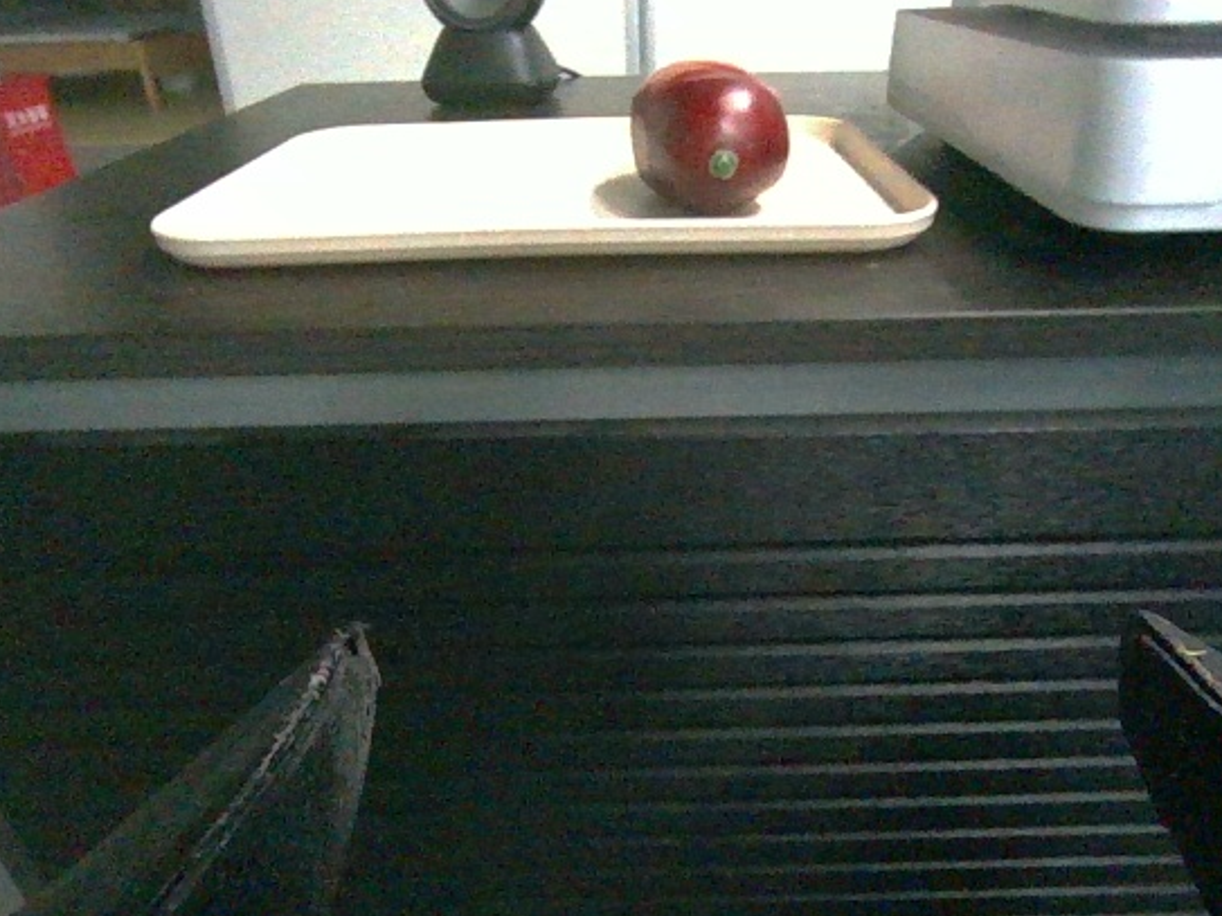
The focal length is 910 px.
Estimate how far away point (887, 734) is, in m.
0.362
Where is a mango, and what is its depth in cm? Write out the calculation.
Location: (707, 133)
Edges: (633, 138), (788, 138)
Span in pixels = 788 − 633 = 155 px
Real span ≈ 6.3 cm
Distance = focal length × real span ÷ span in pixels = 910 × 6.3 ÷ 155 = 37.0 cm
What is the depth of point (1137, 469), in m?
0.306
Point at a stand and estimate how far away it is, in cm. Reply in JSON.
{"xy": [487, 10], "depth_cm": 64.4}
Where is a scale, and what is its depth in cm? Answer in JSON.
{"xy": [1135, 97], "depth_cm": 28.1}
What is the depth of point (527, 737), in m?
0.356
